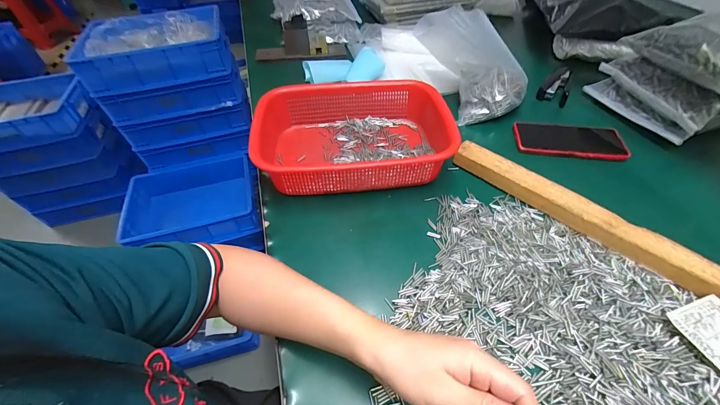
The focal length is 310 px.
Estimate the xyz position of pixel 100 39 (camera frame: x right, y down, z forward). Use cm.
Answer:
(-81.9, -51.3, 98.1)

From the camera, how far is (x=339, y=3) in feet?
2.544

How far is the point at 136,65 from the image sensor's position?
0.887m

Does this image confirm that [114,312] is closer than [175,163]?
Yes

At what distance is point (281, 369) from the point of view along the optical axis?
0.312 metres

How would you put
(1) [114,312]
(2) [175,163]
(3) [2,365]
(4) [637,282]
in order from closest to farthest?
(3) [2,365] → (1) [114,312] → (4) [637,282] → (2) [175,163]

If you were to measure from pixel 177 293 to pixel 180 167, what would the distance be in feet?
3.427

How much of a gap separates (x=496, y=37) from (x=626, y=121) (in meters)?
0.308

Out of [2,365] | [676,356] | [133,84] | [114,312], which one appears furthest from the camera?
[133,84]

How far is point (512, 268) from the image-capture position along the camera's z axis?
36.1 cm

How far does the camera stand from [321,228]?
0.421 meters

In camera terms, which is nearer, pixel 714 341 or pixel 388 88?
pixel 714 341

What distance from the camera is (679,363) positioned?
11.17 inches

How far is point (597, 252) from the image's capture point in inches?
14.84

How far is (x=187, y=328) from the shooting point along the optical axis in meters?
0.296

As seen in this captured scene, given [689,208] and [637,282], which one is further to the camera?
[689,208]

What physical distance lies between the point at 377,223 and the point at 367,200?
43 mm

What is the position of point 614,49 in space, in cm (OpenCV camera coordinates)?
(52.8, -31.8, 64.6)

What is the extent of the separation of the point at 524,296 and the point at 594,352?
74 mm

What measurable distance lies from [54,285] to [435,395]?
0.256m

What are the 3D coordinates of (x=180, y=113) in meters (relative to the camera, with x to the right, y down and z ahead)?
(-0.579, -0.289, 1.006)

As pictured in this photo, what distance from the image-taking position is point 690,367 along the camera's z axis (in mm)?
280

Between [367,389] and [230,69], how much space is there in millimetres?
1031
